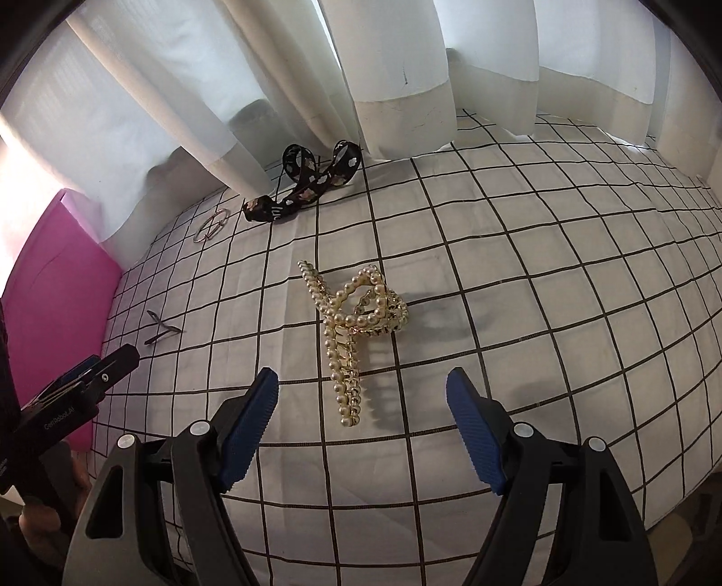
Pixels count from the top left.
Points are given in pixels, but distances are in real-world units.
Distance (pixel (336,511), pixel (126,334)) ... 316 millimeters
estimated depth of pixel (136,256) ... 315 millimeters
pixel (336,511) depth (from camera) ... 123 millimeters
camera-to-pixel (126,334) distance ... 250 millimeters
